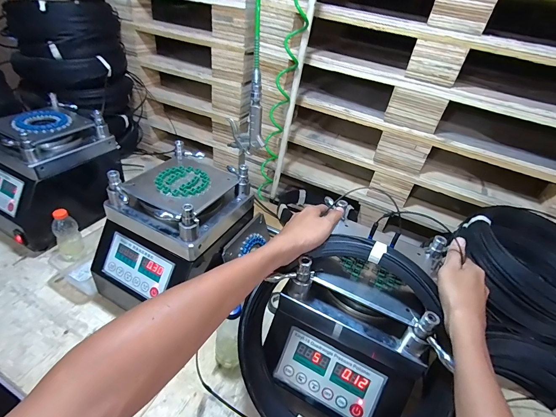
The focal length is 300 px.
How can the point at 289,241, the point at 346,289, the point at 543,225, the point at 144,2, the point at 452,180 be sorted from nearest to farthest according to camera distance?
the point at 289,241 < the point at 346,289 < the point at 543,225 < the point at 452,180 < the point at 144,2

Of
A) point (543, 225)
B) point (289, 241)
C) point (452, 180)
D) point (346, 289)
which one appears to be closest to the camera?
point (289, 241)

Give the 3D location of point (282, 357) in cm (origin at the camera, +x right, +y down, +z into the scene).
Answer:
(0.8, 23.9, 48.6)

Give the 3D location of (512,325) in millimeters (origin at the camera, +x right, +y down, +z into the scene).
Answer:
(478, 239, 617)

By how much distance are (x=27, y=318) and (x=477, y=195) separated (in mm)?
1144

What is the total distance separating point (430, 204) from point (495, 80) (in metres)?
0.467

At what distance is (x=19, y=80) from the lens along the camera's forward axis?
1019 millimetres

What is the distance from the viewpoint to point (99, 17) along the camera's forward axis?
93.4 centimetres

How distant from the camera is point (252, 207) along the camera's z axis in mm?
700

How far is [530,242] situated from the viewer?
2.415 ft

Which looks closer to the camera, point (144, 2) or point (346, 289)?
point (346, 289)

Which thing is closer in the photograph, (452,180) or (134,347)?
(134,347)

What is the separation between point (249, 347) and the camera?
472 mm

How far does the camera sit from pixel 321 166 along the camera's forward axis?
1152 mm

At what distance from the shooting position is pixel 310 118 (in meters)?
1.214

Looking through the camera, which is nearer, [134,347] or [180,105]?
[134,347]

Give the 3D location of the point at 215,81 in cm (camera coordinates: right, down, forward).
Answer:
(-22.0, -45.0, 107.7)

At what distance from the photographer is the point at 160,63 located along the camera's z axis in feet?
3.693

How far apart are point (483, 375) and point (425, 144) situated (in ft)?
2.228

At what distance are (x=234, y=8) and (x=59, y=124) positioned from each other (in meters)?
0.599

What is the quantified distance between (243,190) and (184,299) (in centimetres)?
38.8

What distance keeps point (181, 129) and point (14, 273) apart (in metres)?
0.734

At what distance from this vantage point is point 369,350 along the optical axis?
515 mm
